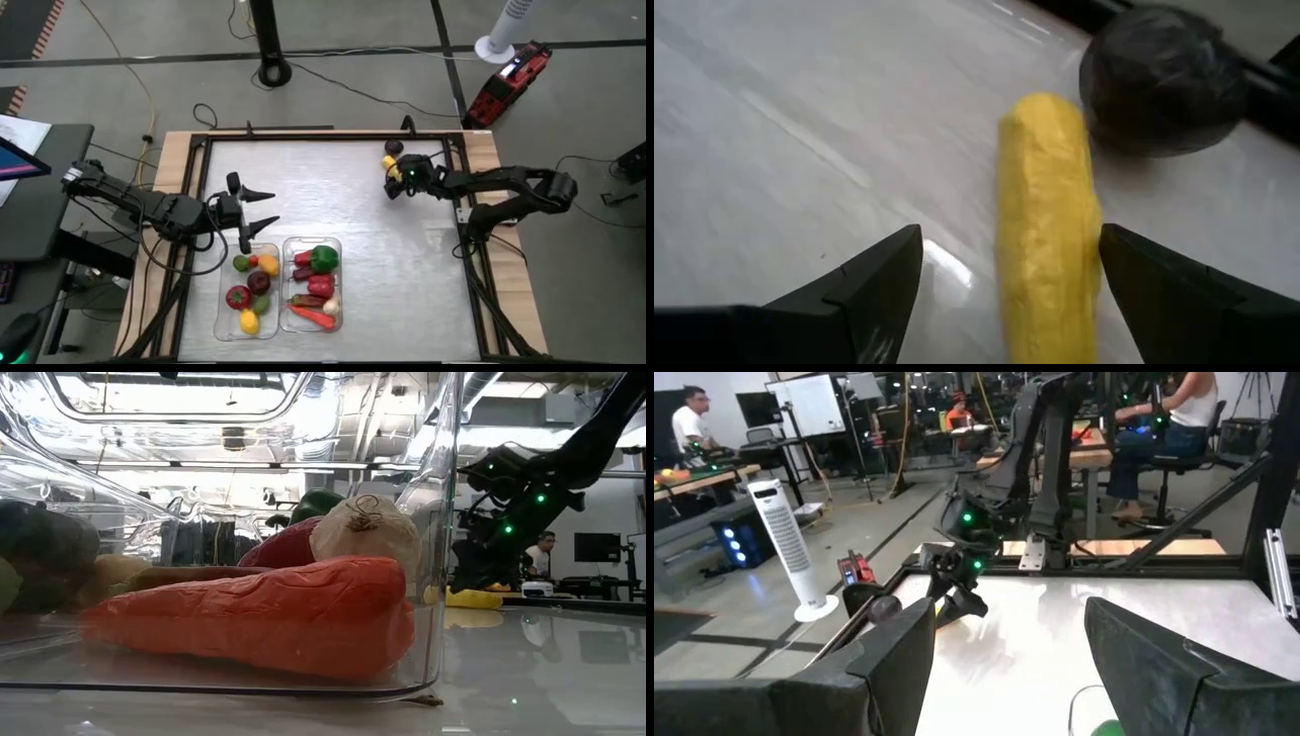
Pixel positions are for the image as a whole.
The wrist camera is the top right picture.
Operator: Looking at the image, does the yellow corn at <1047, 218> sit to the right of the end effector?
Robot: Yes
